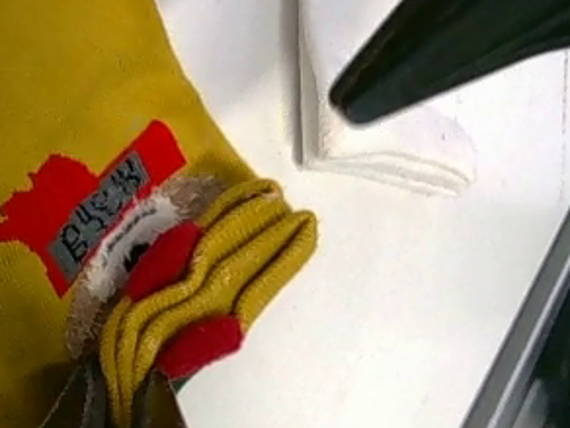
nearer to lens (pixel [211, 309] / pixel [481, 266]): pixel [211, 309]
nearer to lens (pixel [188, 169] / pixel [69, 376]): pixel [69, 376]
nearer to lens (pixel [264, 14] / pixel [36, 59]): pixel [36, 59]
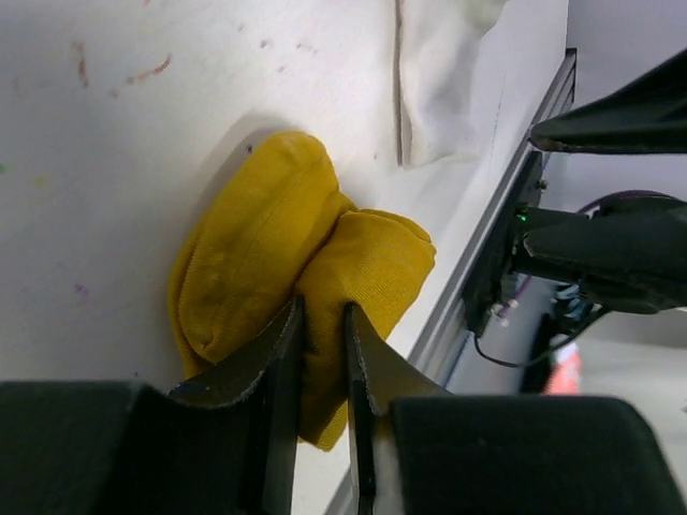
nearer to lens (pixel [552, 15] / pixel [100, 319]): pixel [100, 319]
nearer to lens (pixel [163, 113] / pixel [253, 76]): pixel [163, 113]
nearer to lens (pixel [565, 349] / pixel [487, 57]): pixel [487, 57]
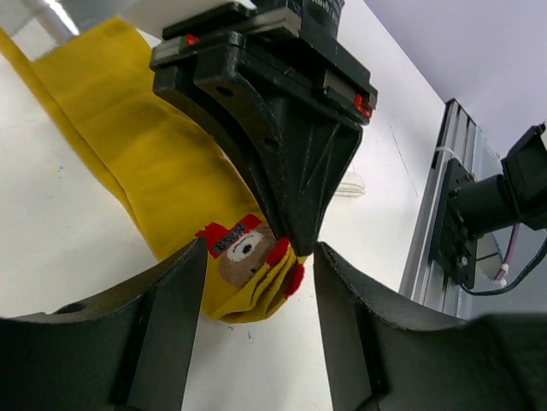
nearer to lens (pixel [181, 324] / pixel [91, 360]): pixel [91, 360]
nearer to lens (pixel [371, 257] / pixel [62, 80]): pixel [62, 80]
nearer to lens (pixel [461, 239] / pixel [276, 147]): pixel [276, 147]
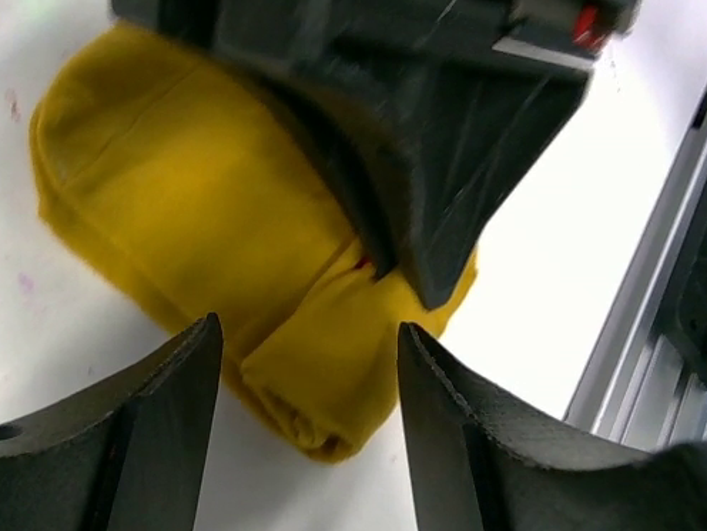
nearer to lens (pixel [540, 249] / pixel [619, 67]): pixel [540, 249]
nearer to lens (pixel [446, 247] / pixel [612, 380]): pixel [446, 247]
